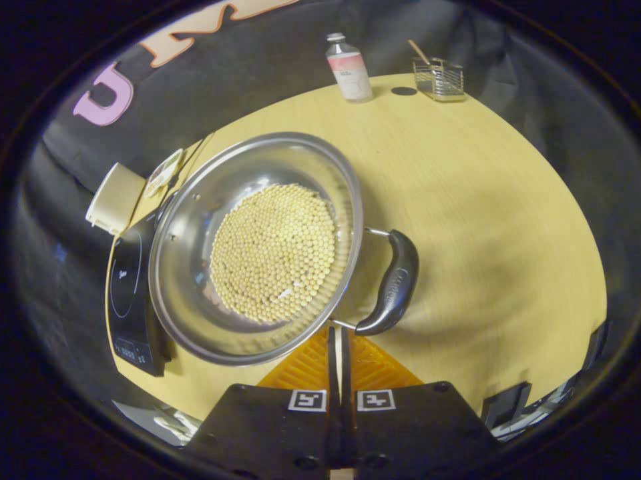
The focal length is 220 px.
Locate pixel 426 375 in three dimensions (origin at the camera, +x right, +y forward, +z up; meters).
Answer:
(0.095, 0.140, -0.141)

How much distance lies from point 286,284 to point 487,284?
20.7cm

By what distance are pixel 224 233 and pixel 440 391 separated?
0.30 meters

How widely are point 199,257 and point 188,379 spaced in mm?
230

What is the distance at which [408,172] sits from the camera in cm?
23.8

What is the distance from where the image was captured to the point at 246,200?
0.29 m

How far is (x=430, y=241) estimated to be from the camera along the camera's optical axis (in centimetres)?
19.5

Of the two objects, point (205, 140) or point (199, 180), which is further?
point (205, 140)

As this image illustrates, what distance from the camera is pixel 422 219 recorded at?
208 mm

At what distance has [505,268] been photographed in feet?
0.50

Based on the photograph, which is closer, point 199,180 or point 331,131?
point 199,180

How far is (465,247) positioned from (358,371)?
0.17 m

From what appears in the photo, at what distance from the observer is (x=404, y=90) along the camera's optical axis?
327 millimetres

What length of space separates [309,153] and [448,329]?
0.809 ft

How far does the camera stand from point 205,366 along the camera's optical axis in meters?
0.22

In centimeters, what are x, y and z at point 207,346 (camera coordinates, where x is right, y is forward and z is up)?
(-12.1, 17.5, -12.4)

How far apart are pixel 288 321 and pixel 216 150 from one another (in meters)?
0.48

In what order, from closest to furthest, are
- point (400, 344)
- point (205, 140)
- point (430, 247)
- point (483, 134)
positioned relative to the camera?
point (400, 344) < point (430, 247) < point (483, 134) < point (205, 140)

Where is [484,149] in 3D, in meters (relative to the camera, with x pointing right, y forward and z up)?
(0.229, 0.212, 0.150)

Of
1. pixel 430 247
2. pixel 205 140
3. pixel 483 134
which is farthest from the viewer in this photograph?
pixel 205 140

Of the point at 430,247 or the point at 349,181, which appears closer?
the point at 349,181

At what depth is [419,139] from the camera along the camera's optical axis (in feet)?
0.84

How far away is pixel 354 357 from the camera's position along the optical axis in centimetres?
10.0
